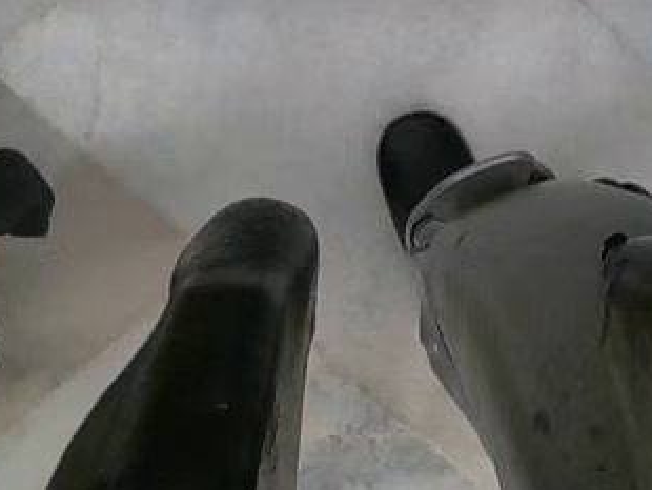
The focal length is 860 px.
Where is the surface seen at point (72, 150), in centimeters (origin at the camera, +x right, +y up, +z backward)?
(-18.7, 7.1, -64.8)

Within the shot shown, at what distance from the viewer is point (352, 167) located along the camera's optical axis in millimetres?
637

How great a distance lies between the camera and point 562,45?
1.987ft

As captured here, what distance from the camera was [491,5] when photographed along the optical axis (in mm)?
604

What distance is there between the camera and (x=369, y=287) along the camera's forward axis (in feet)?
2.15

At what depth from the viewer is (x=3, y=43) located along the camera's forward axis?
63.8cm

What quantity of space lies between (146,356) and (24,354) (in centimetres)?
65.0

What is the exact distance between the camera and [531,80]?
61.3cm

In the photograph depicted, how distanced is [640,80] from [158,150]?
0.36 metres

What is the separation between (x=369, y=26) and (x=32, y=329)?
0.34 meters

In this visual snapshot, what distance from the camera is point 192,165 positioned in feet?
2.12

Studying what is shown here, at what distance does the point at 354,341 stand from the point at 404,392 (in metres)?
0.06

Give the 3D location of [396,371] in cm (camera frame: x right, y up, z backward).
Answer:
(5.5, -9.6, -66.6)

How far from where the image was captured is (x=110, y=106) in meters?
0.64

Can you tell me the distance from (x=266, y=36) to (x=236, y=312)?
57.3cm

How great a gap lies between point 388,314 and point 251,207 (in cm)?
56.5

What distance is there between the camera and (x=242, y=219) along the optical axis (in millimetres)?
93

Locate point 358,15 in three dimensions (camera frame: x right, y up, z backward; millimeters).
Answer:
(24, 167, -613)
